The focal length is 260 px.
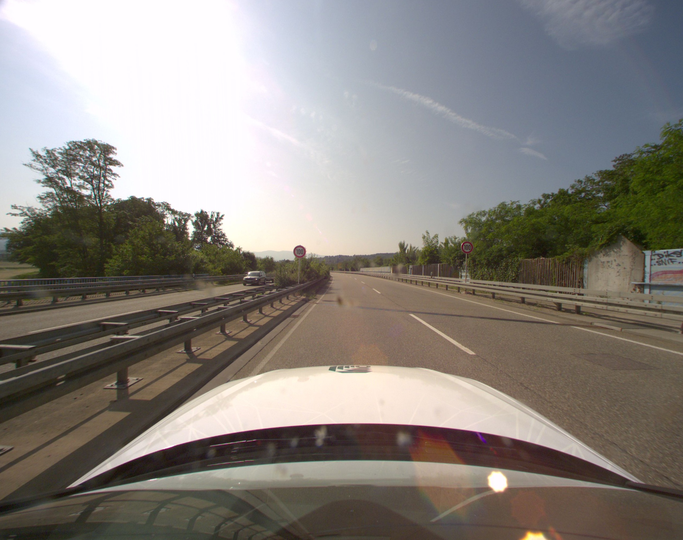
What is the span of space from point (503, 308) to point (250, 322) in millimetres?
9152

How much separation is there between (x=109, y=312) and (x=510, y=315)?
1559cm

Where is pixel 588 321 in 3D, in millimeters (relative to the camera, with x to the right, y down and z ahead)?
(6585, 1422, 6946)

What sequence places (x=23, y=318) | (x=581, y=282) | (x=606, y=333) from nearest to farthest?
(x=606, y=333) < (x=23, y=318) < (x=581, y=282)

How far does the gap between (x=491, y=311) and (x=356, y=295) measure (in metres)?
8.19

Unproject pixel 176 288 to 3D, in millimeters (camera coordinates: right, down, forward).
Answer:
(-13986, 1638, 21040)

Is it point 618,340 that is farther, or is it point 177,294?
point 177,294

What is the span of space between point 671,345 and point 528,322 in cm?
260

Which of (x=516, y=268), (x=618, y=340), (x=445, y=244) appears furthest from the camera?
(x=445, y=244)

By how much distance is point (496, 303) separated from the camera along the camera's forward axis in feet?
36.9

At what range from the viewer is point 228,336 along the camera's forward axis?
18.7 feet

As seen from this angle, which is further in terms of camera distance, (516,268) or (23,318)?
(516,268)

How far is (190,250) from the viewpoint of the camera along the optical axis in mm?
25989

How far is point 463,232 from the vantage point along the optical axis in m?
23.3

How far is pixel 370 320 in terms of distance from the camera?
26.1 ft

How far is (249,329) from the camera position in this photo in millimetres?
6483

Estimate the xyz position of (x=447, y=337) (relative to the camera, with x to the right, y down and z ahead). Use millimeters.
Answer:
(2254, 1532, 5713)

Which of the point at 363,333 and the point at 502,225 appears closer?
the point at 363,333

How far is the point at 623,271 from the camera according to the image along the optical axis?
31.0ft

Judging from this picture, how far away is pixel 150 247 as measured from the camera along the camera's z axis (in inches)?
966

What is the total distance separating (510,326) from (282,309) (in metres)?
7.43

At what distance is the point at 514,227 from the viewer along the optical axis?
1578 centimetres

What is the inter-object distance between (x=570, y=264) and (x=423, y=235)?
2038 centimetres
